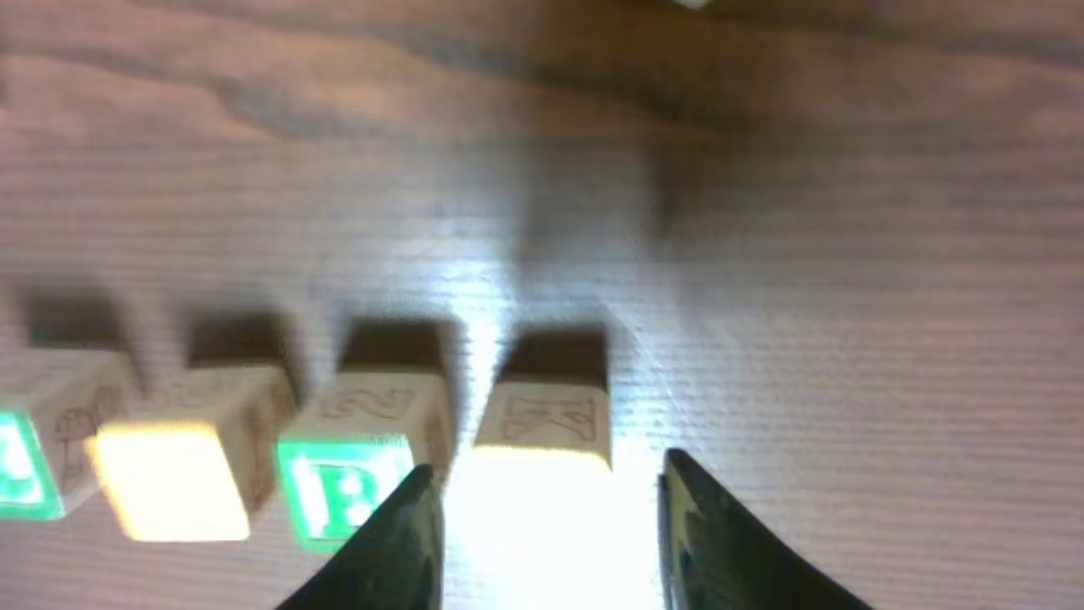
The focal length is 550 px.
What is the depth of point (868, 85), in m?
0.11
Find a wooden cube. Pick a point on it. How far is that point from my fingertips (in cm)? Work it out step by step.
Where the fingertips would meet: at (535, 504), depth ≈ 9.5 cm
Wooden cube: at (182, 456), depth ≈ 11.8 cm
Ahead = object depth - fingertip depth = 11.8 - 9.5 = 2.3 cm
Right of the fingertips ≈ -7.7 cm
Down from the fingertips ≈ -0.1 cm
Straight-line distance = sqrt(ahead^2 + right^2 + down^2) = sqrt(2.3^2 + (-7.7)^2 + (-0.1)^2) = 8.0 cm
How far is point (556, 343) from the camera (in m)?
0.13
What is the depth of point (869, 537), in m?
0.14
